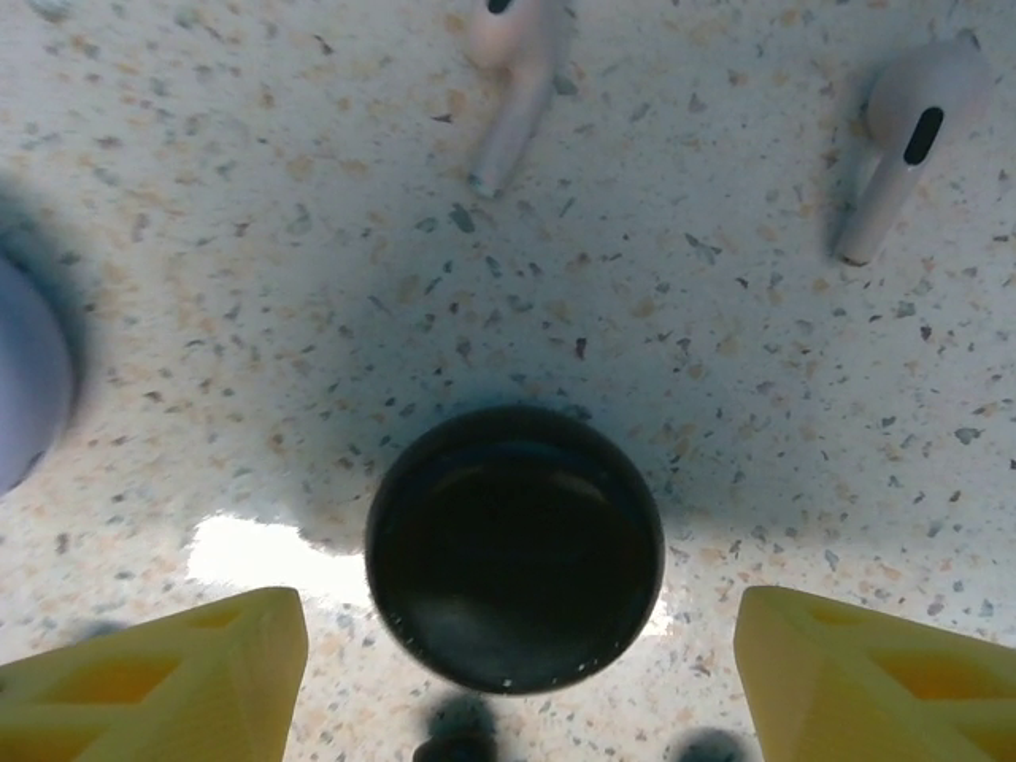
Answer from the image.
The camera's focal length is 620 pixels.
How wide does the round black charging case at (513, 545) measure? about 4.9 centimetres
